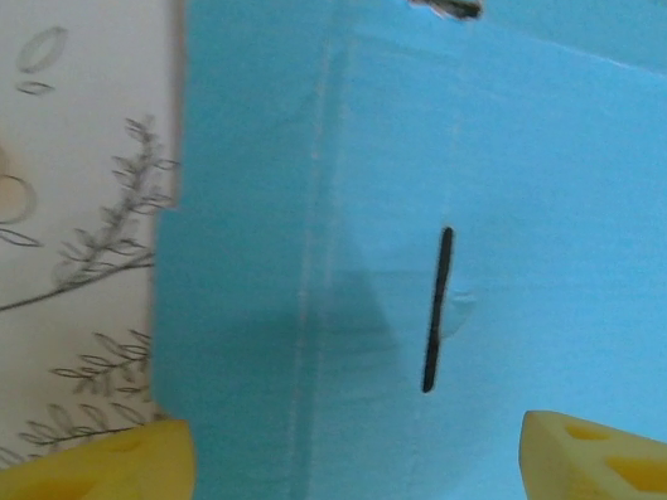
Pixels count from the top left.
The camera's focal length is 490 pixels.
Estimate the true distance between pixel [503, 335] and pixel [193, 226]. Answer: 83 millimeters
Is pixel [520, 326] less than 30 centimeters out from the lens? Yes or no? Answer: yes
